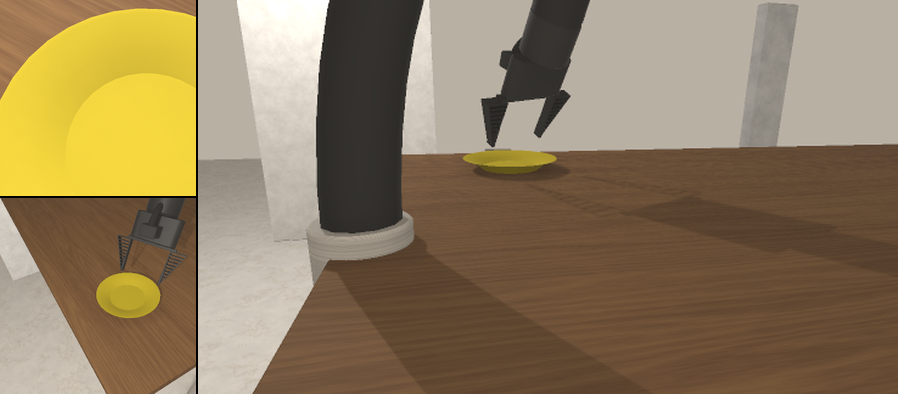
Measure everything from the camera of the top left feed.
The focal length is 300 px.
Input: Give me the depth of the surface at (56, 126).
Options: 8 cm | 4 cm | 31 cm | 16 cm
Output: 16 cm
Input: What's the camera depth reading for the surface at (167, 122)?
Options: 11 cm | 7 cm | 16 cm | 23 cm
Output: 16 cm
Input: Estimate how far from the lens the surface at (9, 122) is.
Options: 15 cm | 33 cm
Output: 15 cm
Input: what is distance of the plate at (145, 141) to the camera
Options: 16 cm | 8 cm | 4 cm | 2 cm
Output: 16 cm
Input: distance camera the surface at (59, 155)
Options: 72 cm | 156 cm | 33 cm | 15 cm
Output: 15 cm
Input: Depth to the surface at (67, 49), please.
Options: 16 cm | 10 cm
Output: 16 cm
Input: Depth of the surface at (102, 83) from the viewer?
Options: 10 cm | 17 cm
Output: 17 cm
